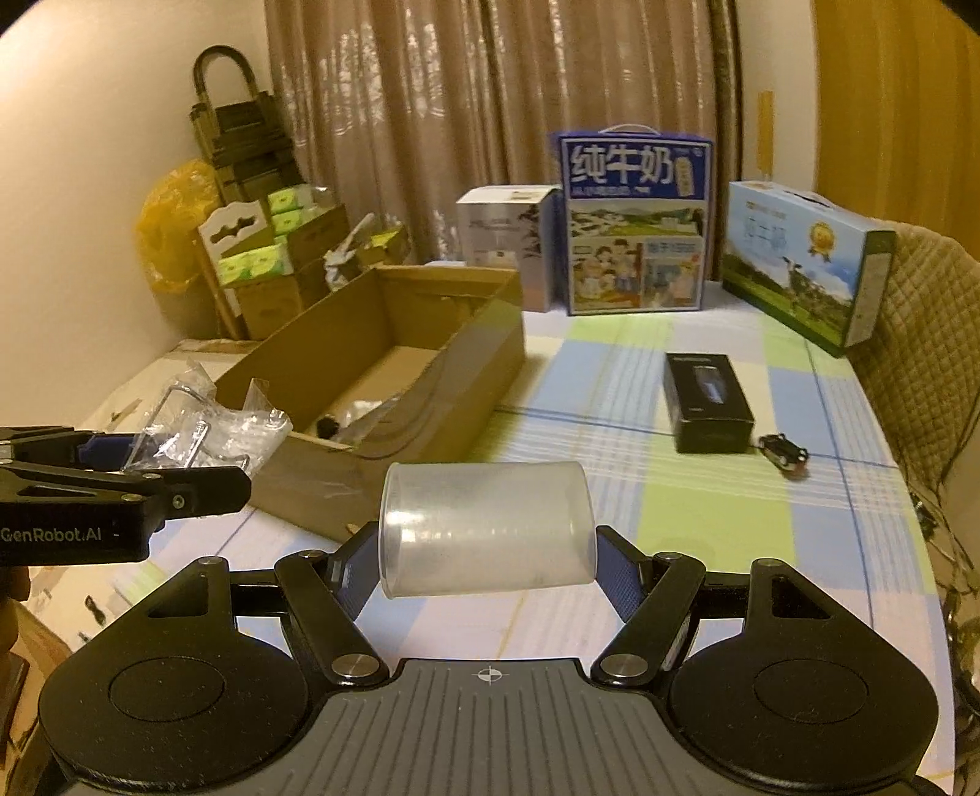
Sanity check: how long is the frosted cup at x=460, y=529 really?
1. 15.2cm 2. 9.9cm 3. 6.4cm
3
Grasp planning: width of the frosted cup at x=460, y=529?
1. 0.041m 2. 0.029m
1
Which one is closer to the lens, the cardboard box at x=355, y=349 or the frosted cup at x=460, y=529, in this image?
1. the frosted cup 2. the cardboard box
1
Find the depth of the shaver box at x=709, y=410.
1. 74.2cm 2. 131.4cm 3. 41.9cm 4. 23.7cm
3
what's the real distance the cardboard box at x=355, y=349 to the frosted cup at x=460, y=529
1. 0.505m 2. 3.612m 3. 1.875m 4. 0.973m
1
